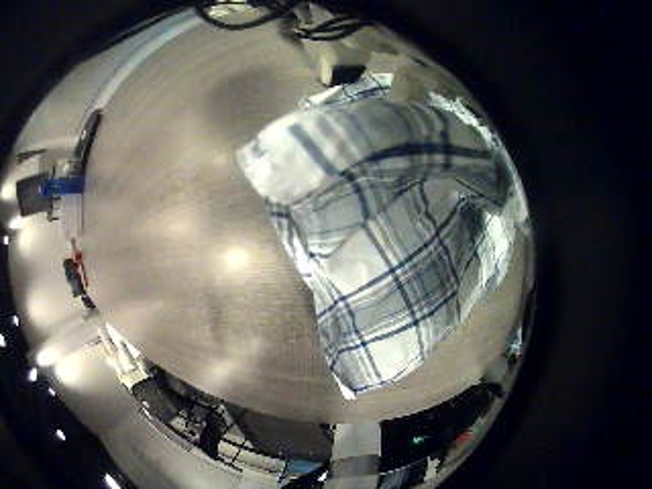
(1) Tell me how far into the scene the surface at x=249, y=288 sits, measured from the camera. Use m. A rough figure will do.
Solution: 0.13m.
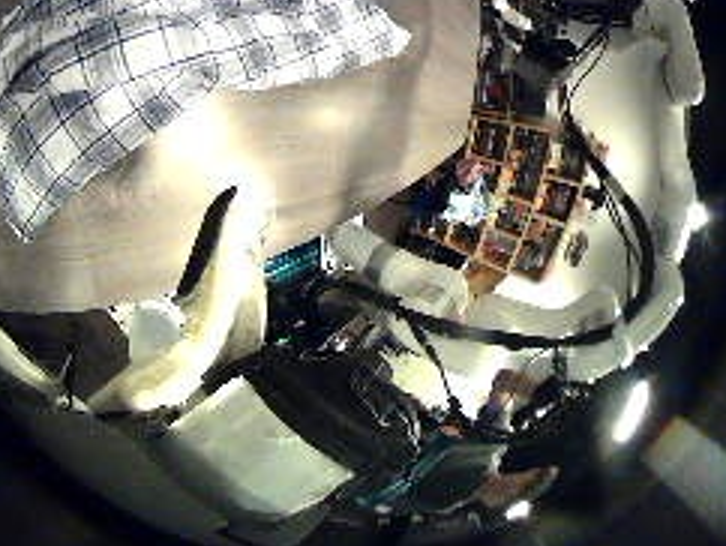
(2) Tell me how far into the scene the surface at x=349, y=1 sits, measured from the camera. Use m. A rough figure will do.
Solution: 0.13m.
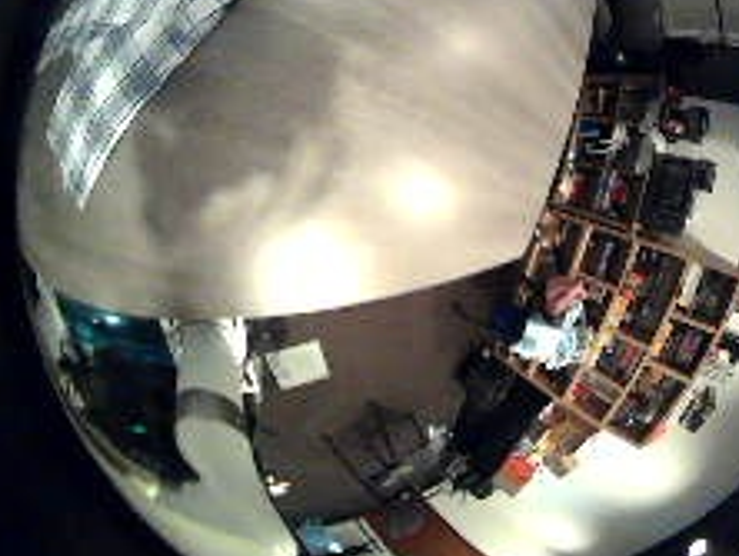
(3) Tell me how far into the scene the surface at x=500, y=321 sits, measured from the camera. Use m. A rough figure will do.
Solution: 1.83m.
